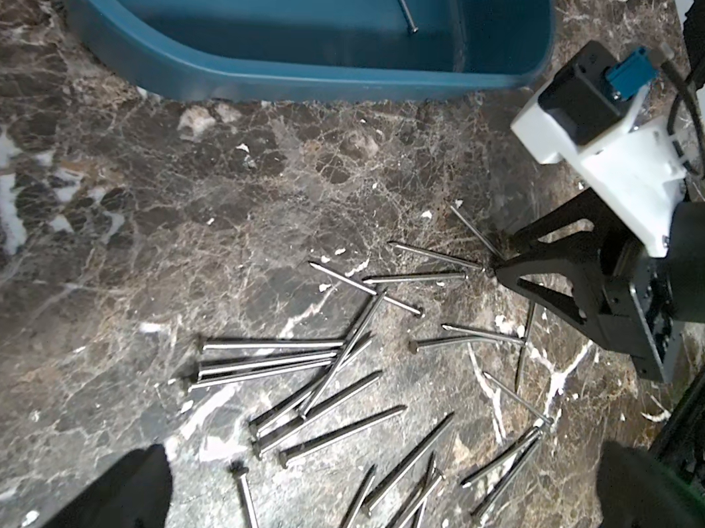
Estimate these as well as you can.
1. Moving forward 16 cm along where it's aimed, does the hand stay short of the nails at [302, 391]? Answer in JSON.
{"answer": false}
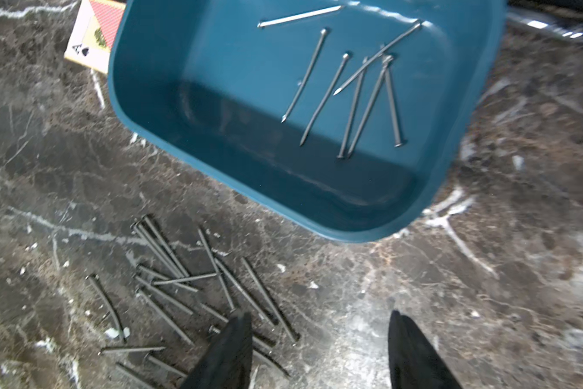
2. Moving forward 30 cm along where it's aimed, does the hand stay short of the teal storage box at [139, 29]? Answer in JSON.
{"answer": false}
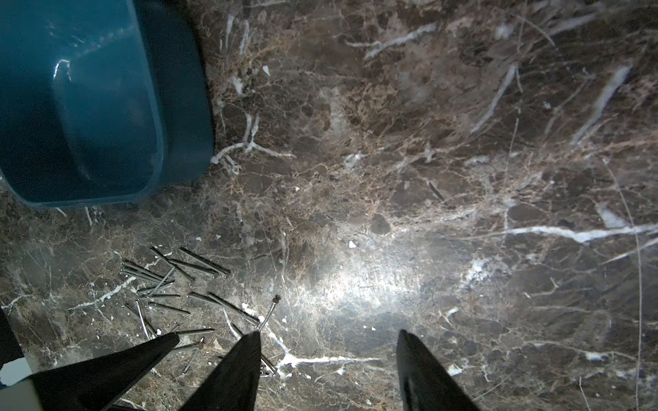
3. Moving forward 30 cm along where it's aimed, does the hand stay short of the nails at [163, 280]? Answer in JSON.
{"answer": false}
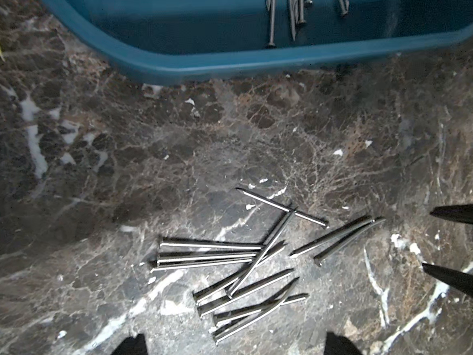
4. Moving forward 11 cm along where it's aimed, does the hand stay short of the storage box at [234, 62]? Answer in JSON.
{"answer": false}
